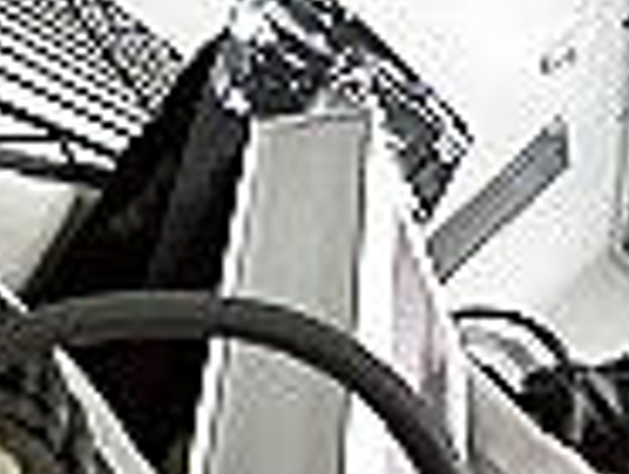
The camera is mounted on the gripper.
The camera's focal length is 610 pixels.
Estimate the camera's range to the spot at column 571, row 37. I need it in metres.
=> 1.30 m
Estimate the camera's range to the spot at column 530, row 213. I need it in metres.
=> 2.09 m
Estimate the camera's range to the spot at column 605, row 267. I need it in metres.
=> 3.58 m
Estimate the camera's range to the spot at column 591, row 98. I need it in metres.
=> 1.64 m
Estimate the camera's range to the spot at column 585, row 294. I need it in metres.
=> 3.53 m
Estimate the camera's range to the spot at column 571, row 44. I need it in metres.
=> 1.29 m
